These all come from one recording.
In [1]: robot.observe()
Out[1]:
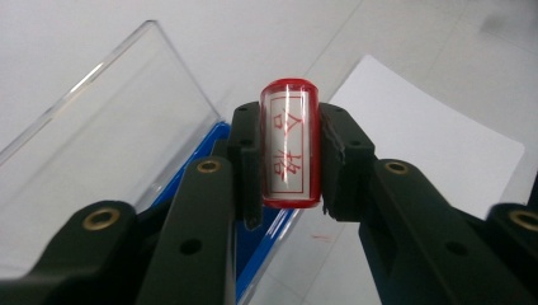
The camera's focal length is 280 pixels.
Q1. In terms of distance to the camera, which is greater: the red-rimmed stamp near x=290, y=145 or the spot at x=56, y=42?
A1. From the camera's viewpoint, the farther of the red-rimmed stamp near x=290, y=145 and the spot at x=56, y=42 is the spot at x=56, y=42.

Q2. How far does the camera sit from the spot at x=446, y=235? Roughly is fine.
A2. Looking through the camera, the spot at x=446, y=235 is about 6 centimeters away.

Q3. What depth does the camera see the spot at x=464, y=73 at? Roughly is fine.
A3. Seen from the camera, the spot at x=464, y=73 lies at a depth of 25 centimeters.

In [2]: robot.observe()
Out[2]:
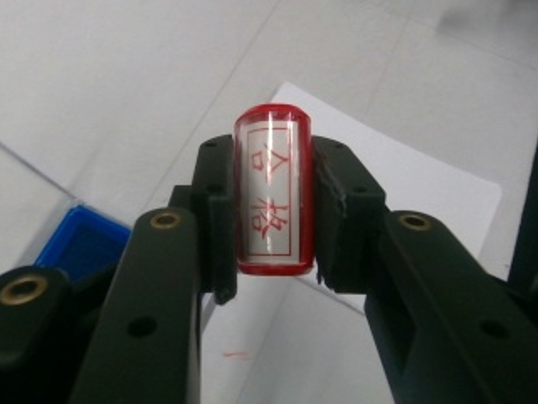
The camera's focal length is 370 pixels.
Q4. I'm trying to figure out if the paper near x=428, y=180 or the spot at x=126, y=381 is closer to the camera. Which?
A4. In the comparison between the paper near x=428, y=180 and the spot at x=126, y=381, the closer to the camera is the spot at x=126, y=381.

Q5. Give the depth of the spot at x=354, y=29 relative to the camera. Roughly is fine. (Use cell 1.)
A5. The depth of the spot at x=354, y=29 is 26 centimeters.

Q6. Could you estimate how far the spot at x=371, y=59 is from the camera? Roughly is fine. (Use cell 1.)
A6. From the lens, the spot at x=371, y=59 is about 25 centimeters away.

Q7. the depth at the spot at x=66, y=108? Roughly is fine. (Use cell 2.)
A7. The camera sees the spot at x=66, y=108 at a depth of 22 centimeters.

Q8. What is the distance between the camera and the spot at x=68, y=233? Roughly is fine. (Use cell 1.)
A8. In camera coordinates, the spot at x=68, y=233 has a depth of 6 centimeters.

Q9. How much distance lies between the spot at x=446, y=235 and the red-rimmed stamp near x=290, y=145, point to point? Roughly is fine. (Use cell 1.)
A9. As the crow flies, the spot at x=446, y=235 to the red-rimmed stamp near x=290, y=145 is 6 centimeters.

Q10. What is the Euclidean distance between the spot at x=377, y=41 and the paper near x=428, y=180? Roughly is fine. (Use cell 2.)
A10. The 3D distance between the spot at x=377, y=41 and the paper near x=428, y=180 comes to 11 centimeters.

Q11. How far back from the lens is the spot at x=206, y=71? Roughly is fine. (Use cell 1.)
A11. Measured from the camera, the spot at x=206, y=71 is 24 centimeters away.

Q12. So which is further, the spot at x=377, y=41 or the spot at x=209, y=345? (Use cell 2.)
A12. When the spot at x=377, y=41 and the spot at x=209, y=345 are compared by camera distance, the farther is the spot at x=377, y=41.

